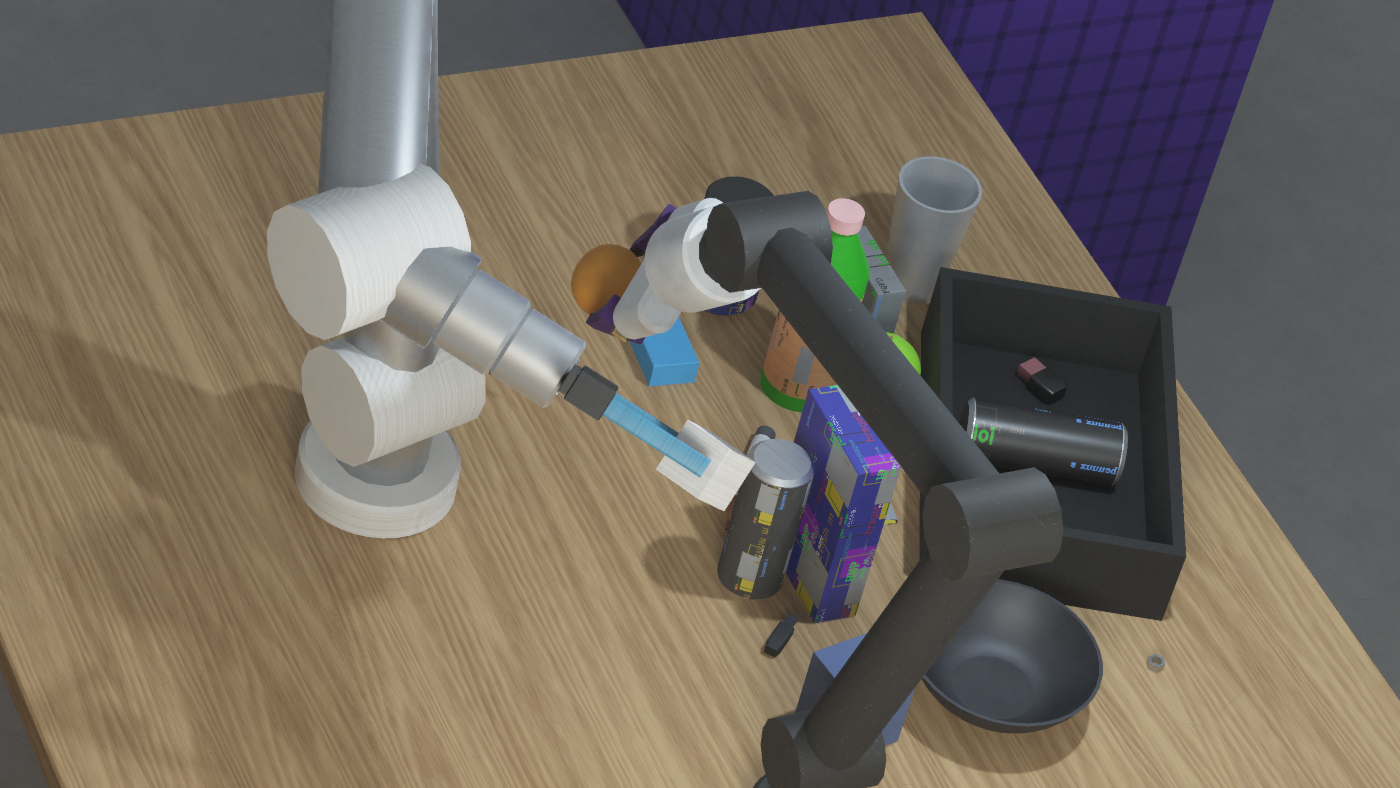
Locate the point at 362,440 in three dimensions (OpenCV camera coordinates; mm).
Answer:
(-258, 36, 3187)

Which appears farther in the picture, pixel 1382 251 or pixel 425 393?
pixel 1382 251

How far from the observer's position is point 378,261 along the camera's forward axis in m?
2.864

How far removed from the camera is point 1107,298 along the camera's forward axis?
3518 millimetres

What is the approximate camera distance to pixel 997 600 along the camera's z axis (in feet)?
10.800

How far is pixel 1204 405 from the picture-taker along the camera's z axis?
448.6 cm

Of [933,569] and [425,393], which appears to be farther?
[425,393]

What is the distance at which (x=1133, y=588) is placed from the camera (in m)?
3.332

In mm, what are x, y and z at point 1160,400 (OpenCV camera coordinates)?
(382, 5, 3456)

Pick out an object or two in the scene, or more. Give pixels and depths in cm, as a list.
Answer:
- nut [1156, 660]: 331.8 cm
- plug [1042, 381]: 351.0 cm

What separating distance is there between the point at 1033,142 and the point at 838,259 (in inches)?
37.66

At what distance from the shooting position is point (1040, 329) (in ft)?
11.602

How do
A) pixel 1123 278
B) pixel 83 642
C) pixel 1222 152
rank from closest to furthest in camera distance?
pixel 83 642, pixel 1123 278, pixel 1222 152

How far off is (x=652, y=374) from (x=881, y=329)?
1.855ft

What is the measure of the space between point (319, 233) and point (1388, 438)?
1.937m

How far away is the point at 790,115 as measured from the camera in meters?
3.739

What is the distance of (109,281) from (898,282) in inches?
25.76

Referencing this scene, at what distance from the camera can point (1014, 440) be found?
11.194 feet
